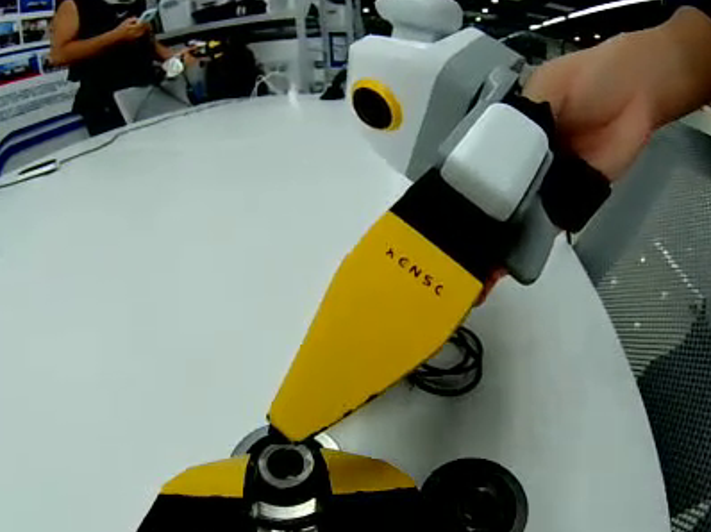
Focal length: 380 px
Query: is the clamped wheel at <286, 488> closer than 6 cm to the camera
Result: no
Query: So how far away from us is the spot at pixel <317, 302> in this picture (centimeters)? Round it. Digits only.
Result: 23
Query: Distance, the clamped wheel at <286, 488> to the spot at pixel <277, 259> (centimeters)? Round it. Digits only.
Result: 19
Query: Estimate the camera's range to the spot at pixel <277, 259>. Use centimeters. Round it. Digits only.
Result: 28
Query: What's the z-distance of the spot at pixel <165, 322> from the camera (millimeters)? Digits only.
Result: 208
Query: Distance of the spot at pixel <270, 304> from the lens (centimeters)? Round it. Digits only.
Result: 23
